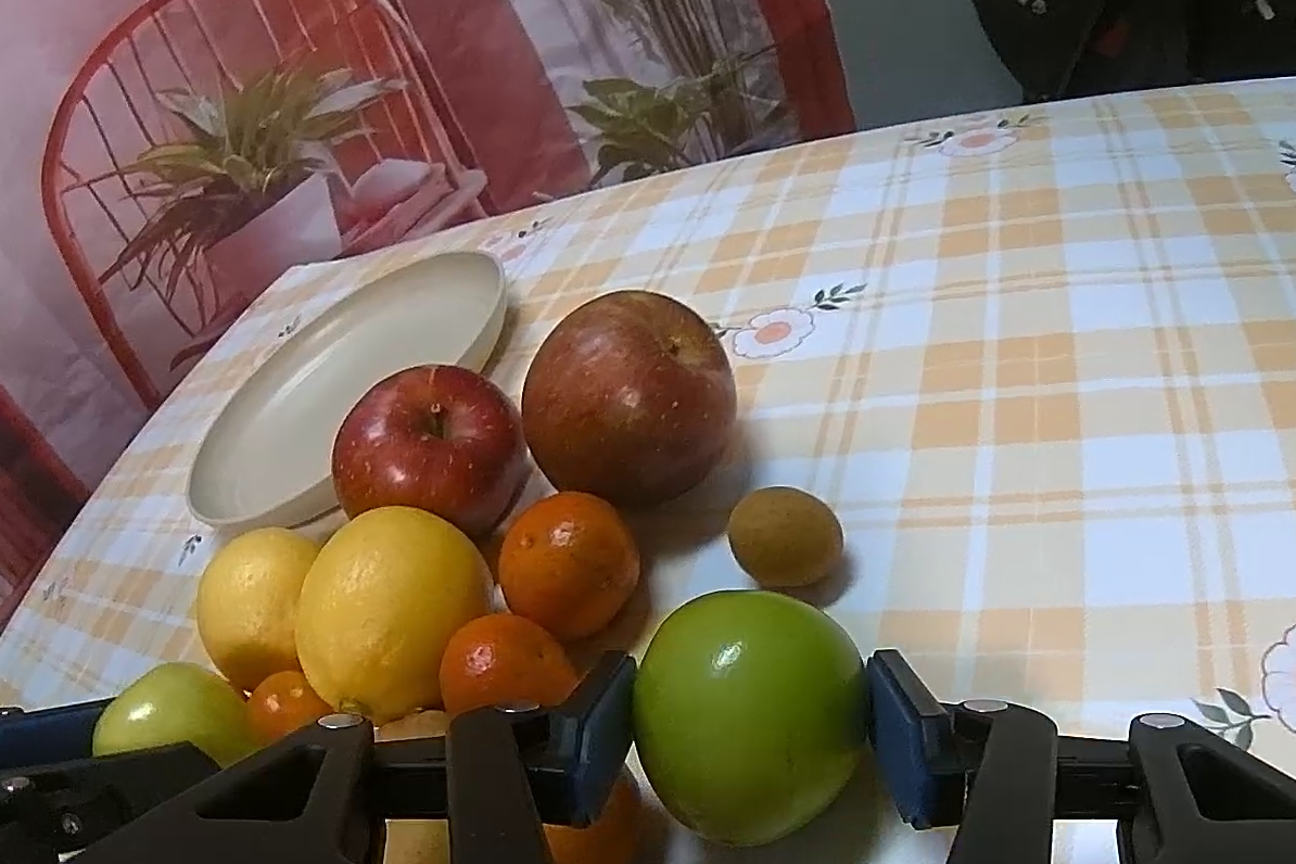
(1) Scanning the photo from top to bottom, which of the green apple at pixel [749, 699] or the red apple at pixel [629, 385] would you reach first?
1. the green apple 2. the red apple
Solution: 2. the red apple
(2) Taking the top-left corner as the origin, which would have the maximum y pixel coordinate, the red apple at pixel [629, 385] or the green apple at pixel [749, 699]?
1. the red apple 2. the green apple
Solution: 2. the green apple
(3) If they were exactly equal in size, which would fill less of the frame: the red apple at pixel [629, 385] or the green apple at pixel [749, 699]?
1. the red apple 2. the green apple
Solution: 1. the red apple
